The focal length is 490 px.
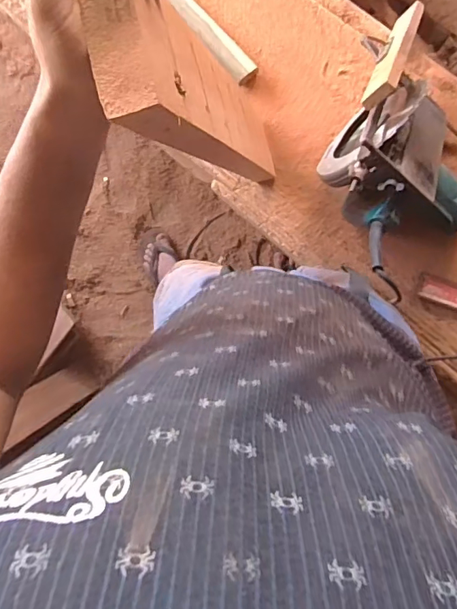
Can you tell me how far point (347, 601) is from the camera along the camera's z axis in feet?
0.69

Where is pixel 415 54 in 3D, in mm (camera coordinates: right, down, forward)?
(328, -435, 783)

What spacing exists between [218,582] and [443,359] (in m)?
0.70

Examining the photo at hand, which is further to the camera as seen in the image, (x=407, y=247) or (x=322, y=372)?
(x=407, y=247)

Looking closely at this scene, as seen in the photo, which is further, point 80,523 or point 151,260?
point 151,260

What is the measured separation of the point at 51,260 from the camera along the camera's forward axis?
0.39 meters

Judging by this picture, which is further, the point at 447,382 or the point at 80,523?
the point at 447,382

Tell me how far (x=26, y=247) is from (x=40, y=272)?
2.7 cm

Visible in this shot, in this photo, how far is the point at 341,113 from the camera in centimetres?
80.2

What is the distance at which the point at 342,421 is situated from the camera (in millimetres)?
309

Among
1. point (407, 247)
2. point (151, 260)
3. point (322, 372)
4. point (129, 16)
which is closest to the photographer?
point (129, 16)

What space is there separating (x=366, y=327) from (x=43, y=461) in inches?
12.01

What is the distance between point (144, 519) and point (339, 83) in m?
0.78

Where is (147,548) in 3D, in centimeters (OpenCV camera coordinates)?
(-3.2, 9.0, 21.3)

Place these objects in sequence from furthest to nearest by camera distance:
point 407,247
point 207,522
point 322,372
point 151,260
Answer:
point 151,260 → point 407,247 → point 322,372 → point 207,522

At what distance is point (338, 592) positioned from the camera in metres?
0.21

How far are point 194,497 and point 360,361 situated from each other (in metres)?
0.21

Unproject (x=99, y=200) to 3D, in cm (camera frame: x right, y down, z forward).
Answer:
(-41.7, -34.4, 153.8)

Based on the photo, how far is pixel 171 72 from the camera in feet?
1.03

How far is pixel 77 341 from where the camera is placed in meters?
1.58

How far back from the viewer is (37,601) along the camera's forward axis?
198 millimetres

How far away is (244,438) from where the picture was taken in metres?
0.27

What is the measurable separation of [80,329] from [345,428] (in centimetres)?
139.5
